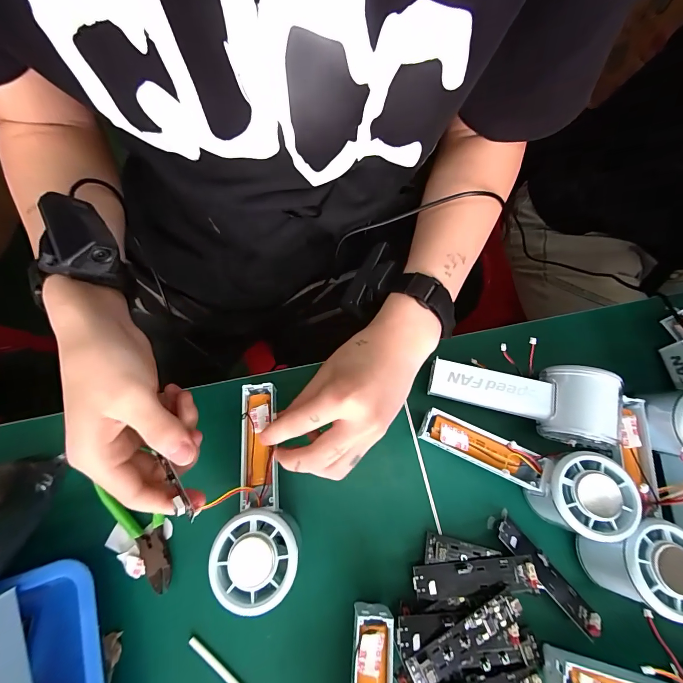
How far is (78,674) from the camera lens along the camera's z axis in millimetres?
249

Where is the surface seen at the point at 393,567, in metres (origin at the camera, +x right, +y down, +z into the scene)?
(0.041, 0.181, 0.277)

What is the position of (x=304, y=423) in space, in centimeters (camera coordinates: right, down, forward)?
(-2.6, 5.7, 23.6)

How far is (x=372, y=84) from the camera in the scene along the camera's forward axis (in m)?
0.203

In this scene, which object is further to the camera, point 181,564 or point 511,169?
point 511,169

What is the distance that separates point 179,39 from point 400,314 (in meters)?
0.225

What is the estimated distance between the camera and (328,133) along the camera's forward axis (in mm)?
241

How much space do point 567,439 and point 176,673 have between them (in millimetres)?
349

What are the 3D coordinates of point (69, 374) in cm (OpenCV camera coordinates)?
(-17.3, 2.0, 20.9)

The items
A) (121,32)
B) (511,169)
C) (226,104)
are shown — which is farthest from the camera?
(511,169)

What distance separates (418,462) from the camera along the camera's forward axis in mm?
303

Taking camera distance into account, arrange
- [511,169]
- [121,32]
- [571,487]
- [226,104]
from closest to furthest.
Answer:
1. [121,32]
2. [226,104]
3. [571,487]
4. [511,169]

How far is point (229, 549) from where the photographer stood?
22.8 centimetres

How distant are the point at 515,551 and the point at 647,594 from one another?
0.252 ft

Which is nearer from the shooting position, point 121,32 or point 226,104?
point 121,32

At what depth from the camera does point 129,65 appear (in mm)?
200

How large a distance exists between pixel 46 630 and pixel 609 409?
18.18 inches

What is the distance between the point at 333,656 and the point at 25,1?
0.459 m

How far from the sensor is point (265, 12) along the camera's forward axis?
0.172 metres

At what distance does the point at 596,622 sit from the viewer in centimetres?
26.7

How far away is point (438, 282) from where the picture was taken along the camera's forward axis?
27.7 centimetres

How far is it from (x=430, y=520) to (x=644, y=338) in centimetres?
28.6

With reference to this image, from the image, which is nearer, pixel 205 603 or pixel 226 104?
pixel 226 104
